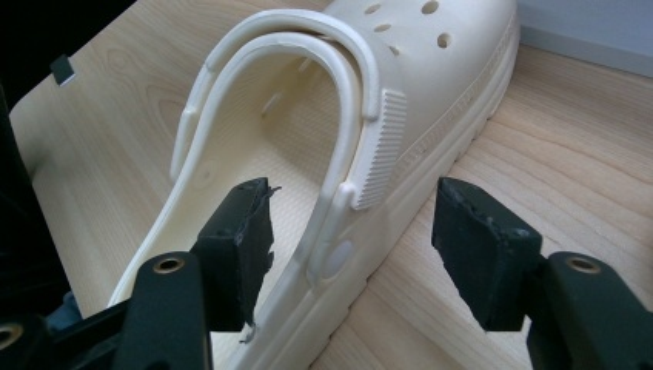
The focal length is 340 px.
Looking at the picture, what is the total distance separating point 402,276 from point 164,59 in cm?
28.3

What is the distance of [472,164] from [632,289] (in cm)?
8.1

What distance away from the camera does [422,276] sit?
15.8 cm

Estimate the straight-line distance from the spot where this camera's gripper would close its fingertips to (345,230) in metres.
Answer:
0.013

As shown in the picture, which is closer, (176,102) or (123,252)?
(123,252)

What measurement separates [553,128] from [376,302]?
12.6 cm

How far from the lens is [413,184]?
0.151 metres

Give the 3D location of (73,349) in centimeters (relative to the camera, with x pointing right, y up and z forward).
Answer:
(-4.5, -3.0, 6.0)

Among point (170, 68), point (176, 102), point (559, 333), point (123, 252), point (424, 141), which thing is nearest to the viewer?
point (559, 333)

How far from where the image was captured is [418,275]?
0.520ft

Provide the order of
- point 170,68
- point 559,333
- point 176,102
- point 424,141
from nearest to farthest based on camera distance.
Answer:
point 559,333, point 424,141, point 176,102, point 170,68

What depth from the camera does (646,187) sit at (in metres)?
0.146

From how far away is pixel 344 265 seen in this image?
13.4 cm

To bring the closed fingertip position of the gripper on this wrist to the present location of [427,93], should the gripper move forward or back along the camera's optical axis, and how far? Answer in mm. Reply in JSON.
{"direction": "forward", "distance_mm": 20}

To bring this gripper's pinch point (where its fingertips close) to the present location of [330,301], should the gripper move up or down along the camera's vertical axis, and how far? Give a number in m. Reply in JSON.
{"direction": "down", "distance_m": 0.042}

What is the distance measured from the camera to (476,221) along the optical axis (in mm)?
77

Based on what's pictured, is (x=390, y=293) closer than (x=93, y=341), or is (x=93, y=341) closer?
(x=93, y=341)

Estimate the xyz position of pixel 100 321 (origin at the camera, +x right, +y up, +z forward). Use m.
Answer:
(-0.042, -0.026, 0.063)

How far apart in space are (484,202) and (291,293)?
74mm

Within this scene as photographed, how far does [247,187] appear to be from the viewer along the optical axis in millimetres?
94

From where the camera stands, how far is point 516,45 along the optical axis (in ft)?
0.567

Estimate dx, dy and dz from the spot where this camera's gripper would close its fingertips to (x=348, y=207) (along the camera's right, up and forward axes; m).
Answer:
(-0.001, -0.001, 0.001)

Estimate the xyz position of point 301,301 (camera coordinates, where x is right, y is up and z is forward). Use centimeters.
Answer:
(-0.9, -4.4, 12.7)

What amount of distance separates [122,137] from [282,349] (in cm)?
23.0

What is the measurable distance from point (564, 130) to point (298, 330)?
6.32 inches

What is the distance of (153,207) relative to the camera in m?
0.229
